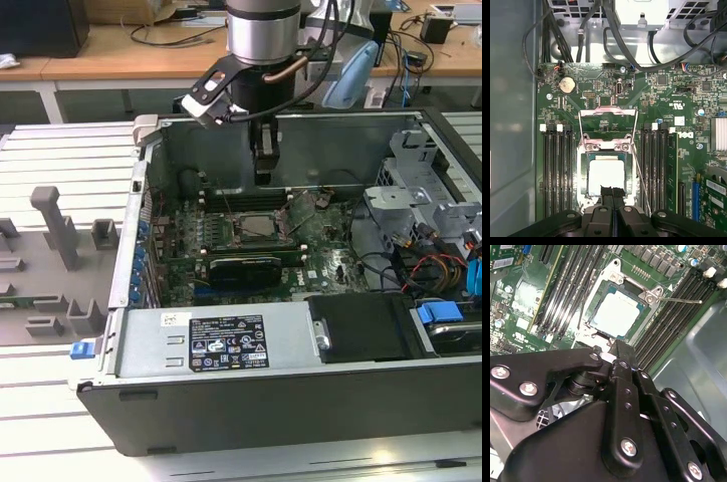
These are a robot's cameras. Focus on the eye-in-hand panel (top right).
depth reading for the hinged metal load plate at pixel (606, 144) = 9.8 inches
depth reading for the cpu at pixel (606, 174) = 9.6 inches
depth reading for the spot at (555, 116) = 9.9 inches
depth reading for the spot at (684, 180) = 10.1 inches
